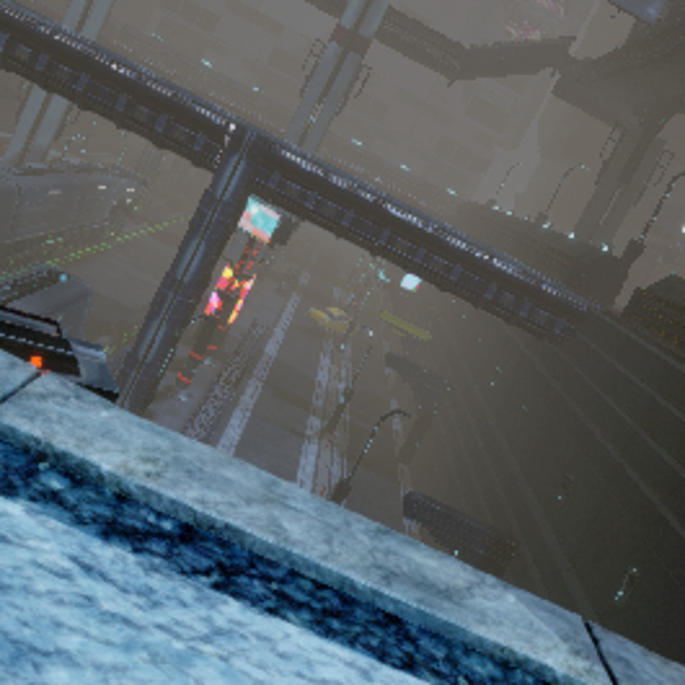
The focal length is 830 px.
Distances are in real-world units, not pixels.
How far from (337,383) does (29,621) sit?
50.1m

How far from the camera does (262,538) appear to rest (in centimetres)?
148

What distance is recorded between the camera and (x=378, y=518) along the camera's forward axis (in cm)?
3480

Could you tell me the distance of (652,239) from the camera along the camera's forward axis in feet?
217

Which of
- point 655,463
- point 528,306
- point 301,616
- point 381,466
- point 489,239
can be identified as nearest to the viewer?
point 301,616

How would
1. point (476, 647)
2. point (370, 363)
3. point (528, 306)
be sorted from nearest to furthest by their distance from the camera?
point (476, 647), point (528, 306), point (370, 363)

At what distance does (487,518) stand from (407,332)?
86.1ft

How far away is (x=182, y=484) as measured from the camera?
1513 mm

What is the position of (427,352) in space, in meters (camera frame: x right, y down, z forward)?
(5.58, 0.55, 52.24)

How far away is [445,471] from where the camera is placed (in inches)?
1401

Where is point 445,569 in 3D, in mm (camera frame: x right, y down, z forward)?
(217, 459, 1694)

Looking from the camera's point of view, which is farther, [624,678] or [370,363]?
[370,363]

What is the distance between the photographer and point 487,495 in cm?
2912

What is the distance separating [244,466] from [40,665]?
29.1 inches

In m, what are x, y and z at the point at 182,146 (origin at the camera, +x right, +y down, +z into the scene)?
(-5.13, -6.47, 27.20)

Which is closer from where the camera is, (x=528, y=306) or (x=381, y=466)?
(x=528, y=306)

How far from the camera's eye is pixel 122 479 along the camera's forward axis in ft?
4.77

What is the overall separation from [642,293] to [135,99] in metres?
17.3

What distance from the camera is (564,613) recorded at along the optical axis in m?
1.77

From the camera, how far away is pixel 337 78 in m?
48.4

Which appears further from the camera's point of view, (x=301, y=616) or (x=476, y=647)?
(x=476, y=647)

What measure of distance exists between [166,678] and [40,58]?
2822cm

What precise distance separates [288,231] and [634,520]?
2081 cm
